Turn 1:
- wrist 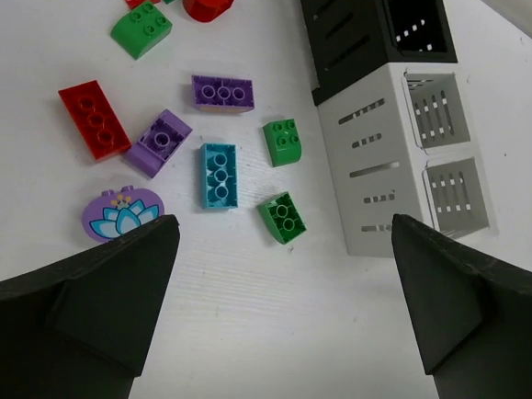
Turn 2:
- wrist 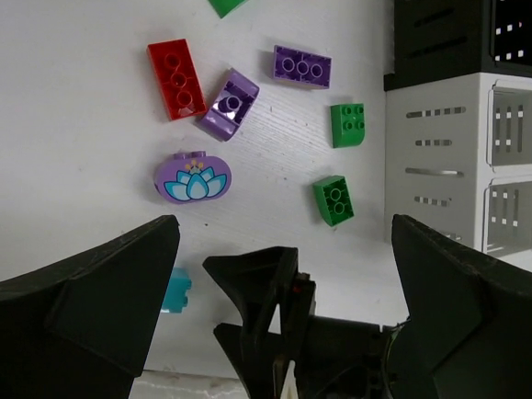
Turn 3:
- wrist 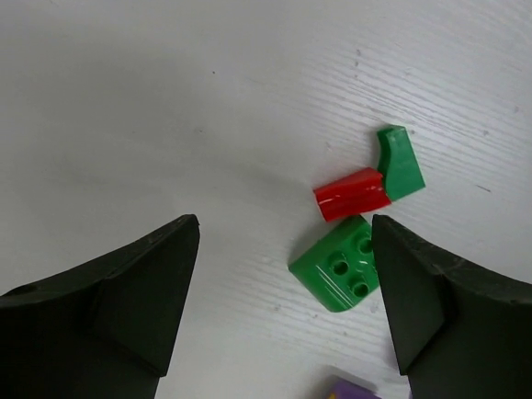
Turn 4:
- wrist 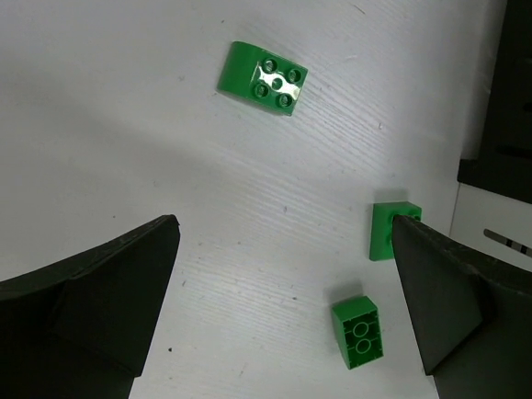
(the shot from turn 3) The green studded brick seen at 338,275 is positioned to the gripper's right.
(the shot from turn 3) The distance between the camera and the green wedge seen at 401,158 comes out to 16.7 centimetres.
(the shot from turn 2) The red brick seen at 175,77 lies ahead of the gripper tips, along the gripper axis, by 18.1 centimetres.
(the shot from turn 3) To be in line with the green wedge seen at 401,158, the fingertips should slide 5.5 centimetres to the right.
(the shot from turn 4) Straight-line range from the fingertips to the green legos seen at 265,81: 10.4 centimetres.
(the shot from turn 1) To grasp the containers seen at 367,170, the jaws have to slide right.
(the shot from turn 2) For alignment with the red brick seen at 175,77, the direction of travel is left.
